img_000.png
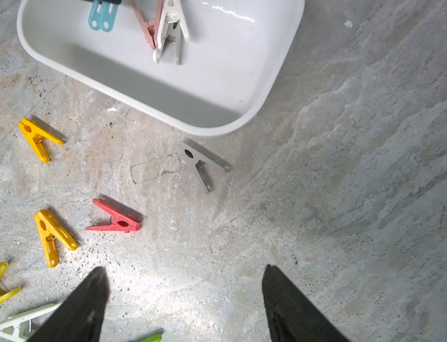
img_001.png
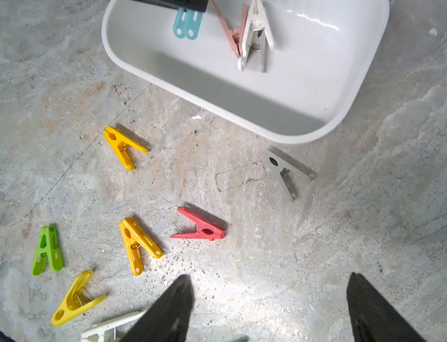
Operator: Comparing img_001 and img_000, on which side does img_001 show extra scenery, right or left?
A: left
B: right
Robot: A
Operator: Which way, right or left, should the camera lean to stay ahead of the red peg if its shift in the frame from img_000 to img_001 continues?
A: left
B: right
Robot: B
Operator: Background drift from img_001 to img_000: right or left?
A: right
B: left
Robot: B
